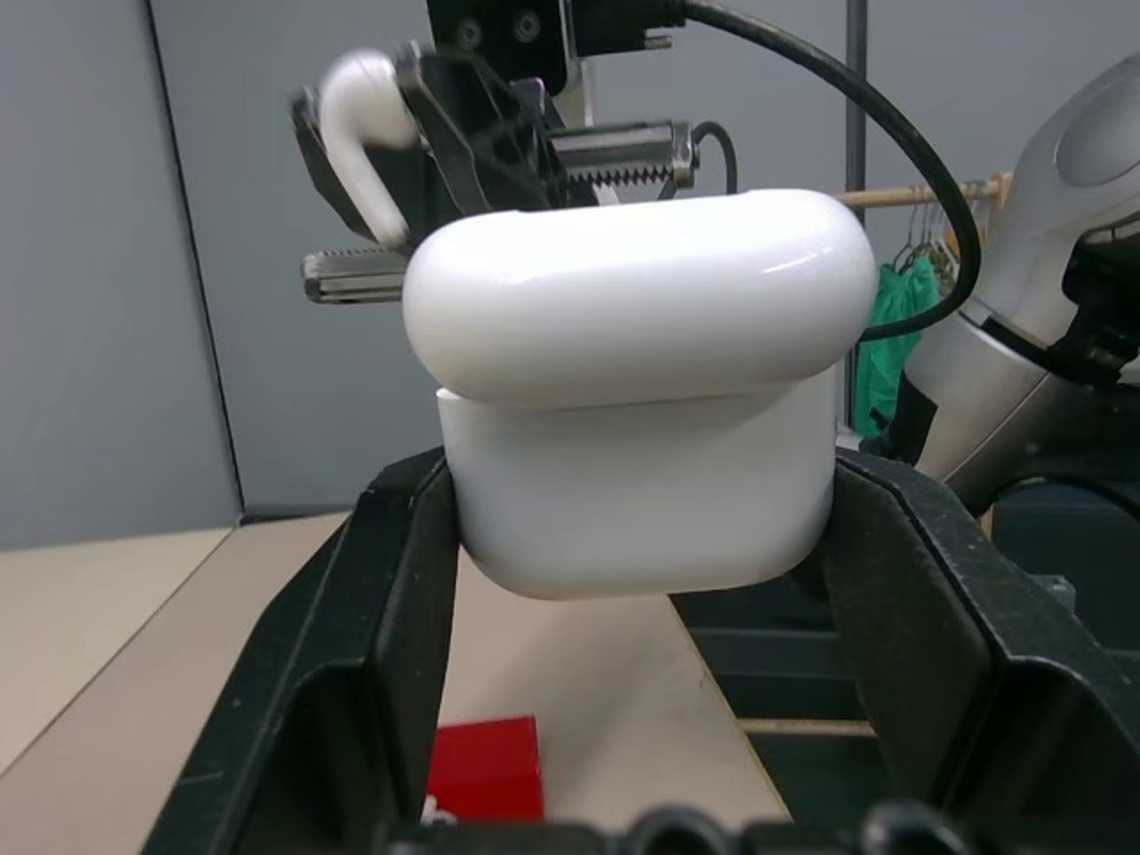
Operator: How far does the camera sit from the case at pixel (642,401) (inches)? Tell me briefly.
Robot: The z-distance from the camera to the case at pixel (642,401) is 3 inches.
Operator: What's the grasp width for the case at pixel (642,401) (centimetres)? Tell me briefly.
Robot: Edge to edge, the case at pixel (642,401) spans 5 centimetres.
